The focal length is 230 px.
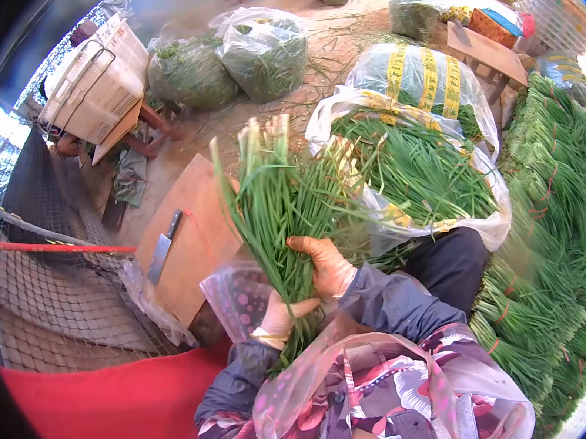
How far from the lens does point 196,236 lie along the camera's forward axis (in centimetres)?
64.1

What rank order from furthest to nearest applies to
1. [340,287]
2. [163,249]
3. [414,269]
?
[163,249] → [414,269] → [340,287]

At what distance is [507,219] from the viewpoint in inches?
14.27

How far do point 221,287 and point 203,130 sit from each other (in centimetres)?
98.8

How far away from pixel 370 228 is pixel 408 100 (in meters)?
0.545

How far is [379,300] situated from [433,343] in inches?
4.14

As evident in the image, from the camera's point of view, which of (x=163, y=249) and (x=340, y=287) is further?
(x=163, y=249)

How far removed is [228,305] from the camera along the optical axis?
43.6 cm

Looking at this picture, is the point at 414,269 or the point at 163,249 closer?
the point at 414,269

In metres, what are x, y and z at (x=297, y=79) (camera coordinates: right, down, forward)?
(0.008, -0.681, 0.954)

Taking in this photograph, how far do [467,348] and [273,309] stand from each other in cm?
30.2

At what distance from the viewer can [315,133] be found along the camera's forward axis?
565 mm

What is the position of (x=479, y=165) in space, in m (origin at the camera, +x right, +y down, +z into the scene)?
(0.540, -0.160, 0.485)

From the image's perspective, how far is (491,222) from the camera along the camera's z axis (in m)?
0.368

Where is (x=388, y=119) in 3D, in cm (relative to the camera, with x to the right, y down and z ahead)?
(28.6, -30.8, 60.1)

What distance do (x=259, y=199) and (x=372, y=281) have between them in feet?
0.646

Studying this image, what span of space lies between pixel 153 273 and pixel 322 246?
64.0cm

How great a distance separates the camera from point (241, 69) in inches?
33.74

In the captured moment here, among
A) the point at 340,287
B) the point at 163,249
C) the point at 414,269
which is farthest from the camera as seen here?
the point at 163,249

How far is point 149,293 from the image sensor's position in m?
0.666

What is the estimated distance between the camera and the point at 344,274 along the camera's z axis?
0.328 meters

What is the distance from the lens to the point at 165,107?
1.055 meters
